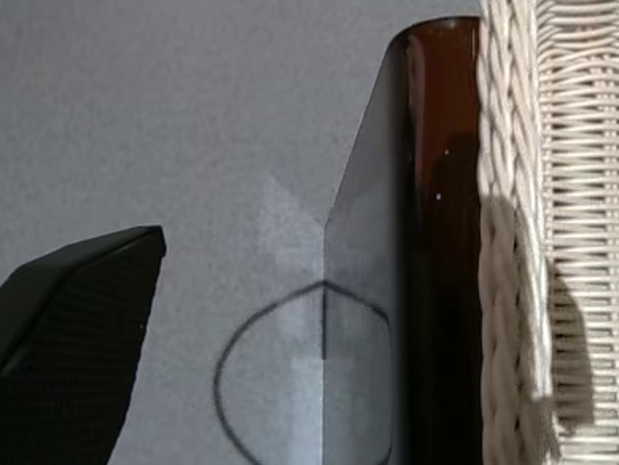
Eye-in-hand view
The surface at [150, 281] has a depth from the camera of 11 cm.
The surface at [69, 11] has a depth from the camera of 64 cm.
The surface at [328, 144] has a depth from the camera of 57 cm.
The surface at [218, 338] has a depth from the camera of 55 cm.
